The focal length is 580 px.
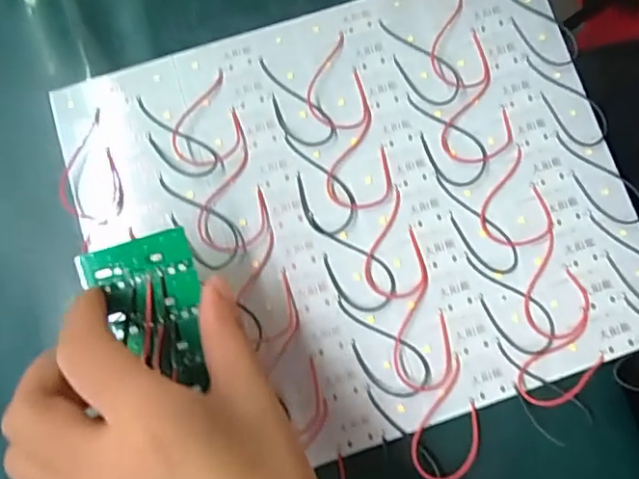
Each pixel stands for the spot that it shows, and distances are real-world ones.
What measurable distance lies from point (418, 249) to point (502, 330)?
5.9 centimetres

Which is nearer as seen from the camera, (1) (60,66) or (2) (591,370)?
(2) (591,370)

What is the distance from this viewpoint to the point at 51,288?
320 mm

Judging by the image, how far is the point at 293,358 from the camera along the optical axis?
29.7 centimetres

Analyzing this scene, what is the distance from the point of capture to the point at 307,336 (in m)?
0.300

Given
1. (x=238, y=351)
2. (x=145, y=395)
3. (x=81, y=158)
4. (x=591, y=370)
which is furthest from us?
(x=81, y=158)

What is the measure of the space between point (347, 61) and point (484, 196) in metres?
0.105

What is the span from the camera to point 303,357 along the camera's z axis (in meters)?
0.298

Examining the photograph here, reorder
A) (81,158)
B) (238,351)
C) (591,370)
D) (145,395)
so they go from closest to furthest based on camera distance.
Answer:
1. (145,395)
2. (238,351)
3. (591,370)
4. (81,158)

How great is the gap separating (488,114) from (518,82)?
0.025 meters

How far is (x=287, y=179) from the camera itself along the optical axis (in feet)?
1.015

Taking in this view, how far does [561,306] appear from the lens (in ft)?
0.961

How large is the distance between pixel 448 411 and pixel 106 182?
213mm

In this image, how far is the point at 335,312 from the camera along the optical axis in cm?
30.0

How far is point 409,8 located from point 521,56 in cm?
6.9

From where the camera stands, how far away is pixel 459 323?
0.296m

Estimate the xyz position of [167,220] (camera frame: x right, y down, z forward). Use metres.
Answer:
(-0.079, -0.011, 0.310)

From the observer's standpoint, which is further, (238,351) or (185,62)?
(185,62)

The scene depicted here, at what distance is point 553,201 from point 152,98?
0.224 m

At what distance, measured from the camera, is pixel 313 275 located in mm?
304

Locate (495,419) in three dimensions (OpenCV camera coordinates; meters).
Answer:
(0.088, 0.089, 0.287)

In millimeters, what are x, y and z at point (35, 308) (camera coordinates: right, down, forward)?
(-149, 36, 319)

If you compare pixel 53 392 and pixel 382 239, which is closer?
pixel 53 392
